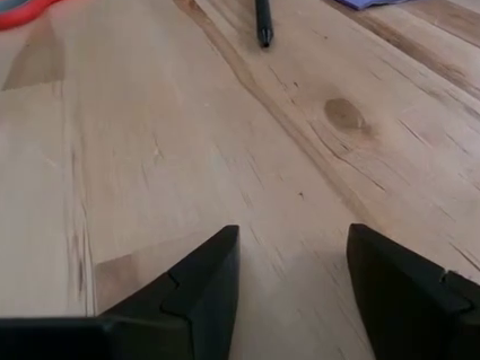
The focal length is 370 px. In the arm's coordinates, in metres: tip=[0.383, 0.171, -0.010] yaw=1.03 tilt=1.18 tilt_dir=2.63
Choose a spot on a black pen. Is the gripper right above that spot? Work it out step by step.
Black pen: at (264, 26)
Spot straight below the gripper: (301, 248)
Offset right in the picture ≈ -0.012 m
Offset up in the picture ≈ 0.160 m
Picture right, in the arm's axes = (cos(yaw), sin(yaw)) = (cos(1.03), sin(1.03)) = (0.515, 0.857)
Picture up, in the arm's axes = (-sin(yaw), cos(yaw)) = (-0.857, 0.515)
Move = offset right · picture right + offset up · picture up = -0.012 · (0.515, 0.857) + 0.160 · (-0.857, 0.515) = (-0.143, 0.072) m
Goal = tip + move = (0.383, 0.171) + (-0.143, 0.072) = (0.240, 0.243) m
Distance to move = √((-0.143)² + 0.072²) = 0.160 m
Lined up (within 0.02 m)? 0.160 ≥ 0.02, so no
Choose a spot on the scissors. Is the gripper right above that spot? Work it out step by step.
Scissors: at (3, 3)
Spot straight below the gripper: (301, 248)
Offset right in the picture ≈ -0.194 m
Offset up in the picture ≈ 0.199 m
Picture right, in the arm's axes = (cos(yaw), sin(yaw)) = (cos(1.03), sin(1.03)) = (0.515, 0.857)
Picture up, in the arm's axes = (-sin(yaw), cos(yaw)) = (-0.857, 0.515)
Move = offset right · picture right + offset up · picture up = -0.194 · (0.515, 0.857) + 0.199 · (-0.857, 0.515) = (-0.270, -0.064) m
Goal = tip + move = (0.383, 0.171) + (-0.270, -0.064) = (0.113, 0.107) m
Distance to move = √((-0.270)² + (-0.064)²) = 0.277 m
Lined up (within 0.02 m)? 0.277 ≥ 0.02, so no
